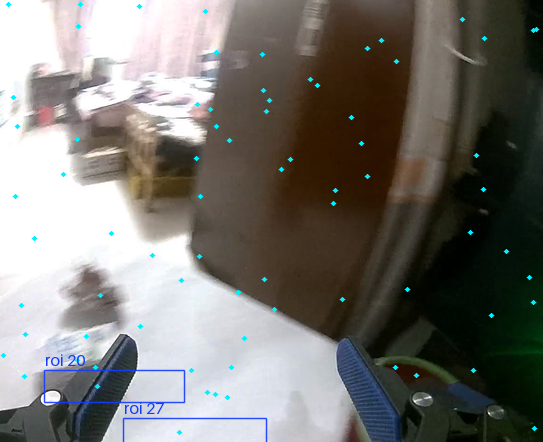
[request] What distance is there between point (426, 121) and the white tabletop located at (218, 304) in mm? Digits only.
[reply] 399
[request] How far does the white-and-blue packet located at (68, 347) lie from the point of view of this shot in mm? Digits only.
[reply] 246
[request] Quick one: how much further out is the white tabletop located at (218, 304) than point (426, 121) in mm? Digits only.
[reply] 129
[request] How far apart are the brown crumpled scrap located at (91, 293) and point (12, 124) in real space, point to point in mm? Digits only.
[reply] 2626
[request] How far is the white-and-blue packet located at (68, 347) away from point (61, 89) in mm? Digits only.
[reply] 4068
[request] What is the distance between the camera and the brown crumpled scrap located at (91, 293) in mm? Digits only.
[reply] 330
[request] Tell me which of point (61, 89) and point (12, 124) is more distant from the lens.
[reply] point (61, 89)
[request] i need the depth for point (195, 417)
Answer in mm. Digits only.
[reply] 262
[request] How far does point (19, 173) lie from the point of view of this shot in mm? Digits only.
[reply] 1538
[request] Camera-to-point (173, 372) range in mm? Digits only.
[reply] 307
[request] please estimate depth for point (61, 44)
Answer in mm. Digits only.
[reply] 2529
